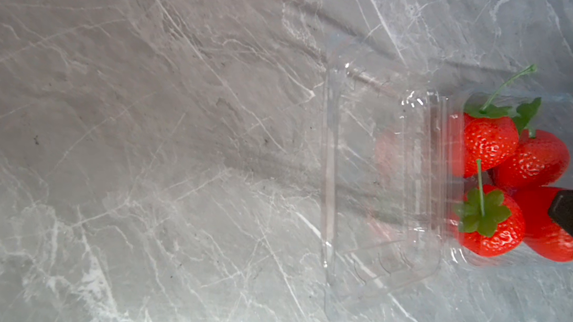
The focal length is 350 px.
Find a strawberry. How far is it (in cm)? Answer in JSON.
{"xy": [537, 164], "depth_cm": 21.4}
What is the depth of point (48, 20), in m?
0.174
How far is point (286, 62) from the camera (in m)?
0.208
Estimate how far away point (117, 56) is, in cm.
18.3
